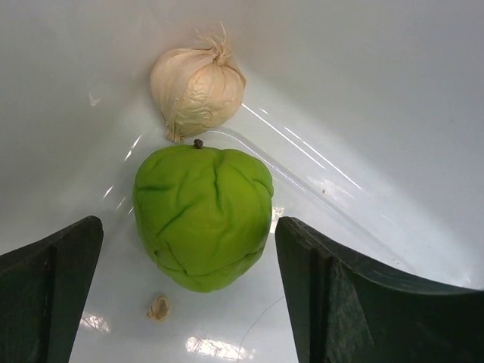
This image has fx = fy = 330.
Operator: How far back from the lens is the white tub (centimeters)?
Robot: About 17.3 cm from the camera.
Operator: How wide is the garlic bulb located at (197,79) from the gripper's point of view (centimeters)?
Robot: It's about 4.7 cm across.
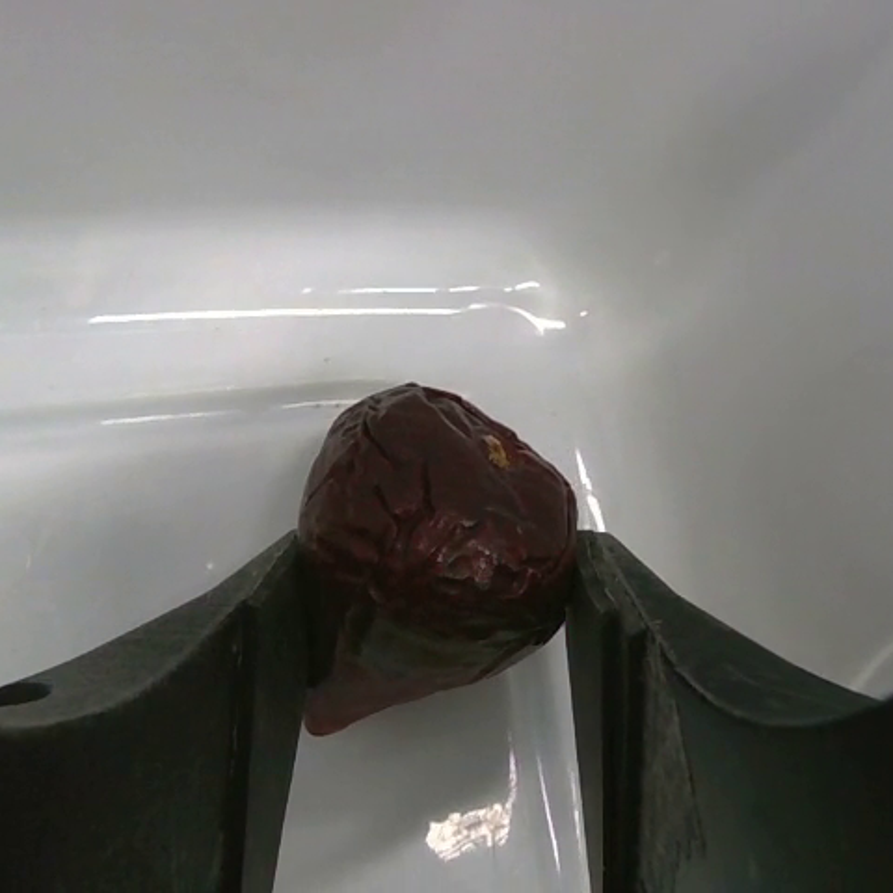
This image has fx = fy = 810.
Operator: How far back from the lens is the dark purple-brown fruit (centimeters)?
Robot: About 11.8 cm from the camera.
Operator: How wide is the dark purple-brown fruit from the gripper's point of view (centimeters)?
Robot: It's about 4.2 cm across.
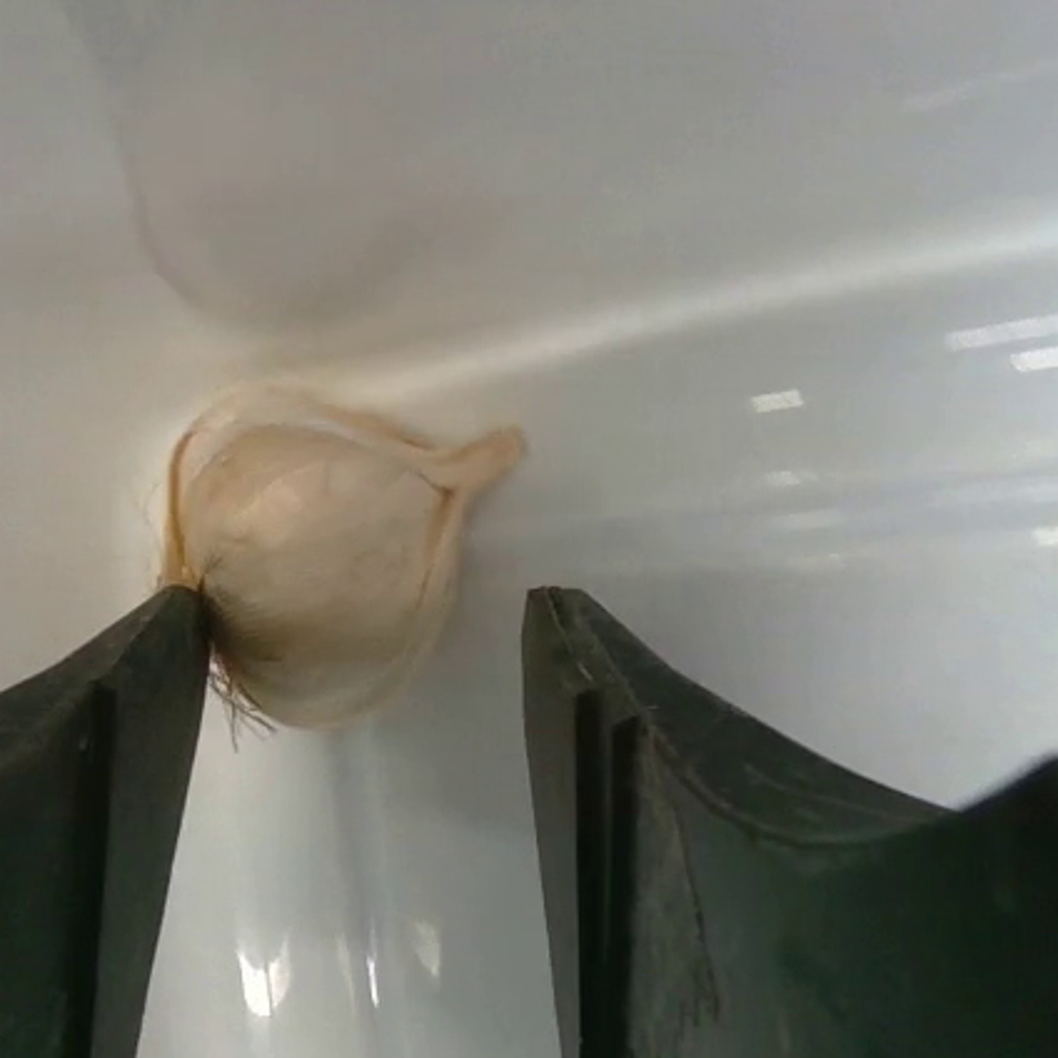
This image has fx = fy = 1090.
Operator: How far back from the lens is the beige garlic bulb (centimeters)?
Robot: About 15.9 cm from the camera.
Operator: How wide is the beige garlic bulb from the gripper's point of view (centimeters)?
Robot: It's about 4.5 cm across.
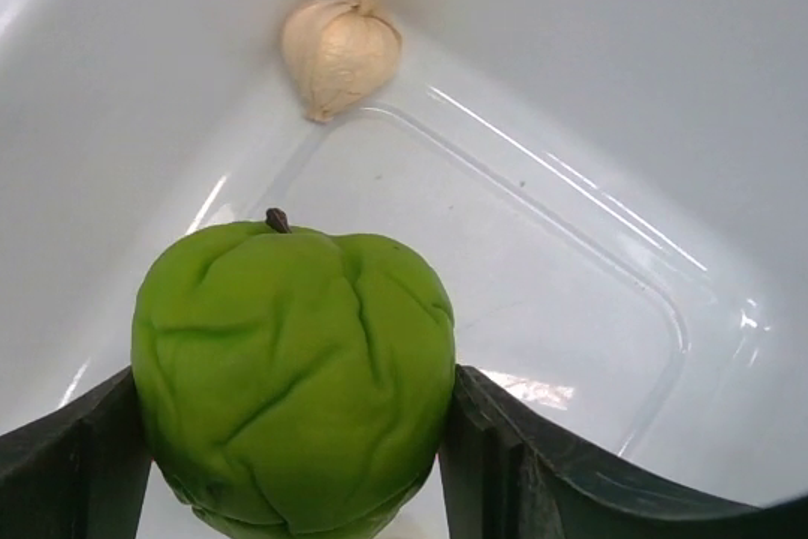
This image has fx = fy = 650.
Operator: How far back from the lens is the garlic bulb (centimeters)?
Robot: About 26.0 cm from the camera.
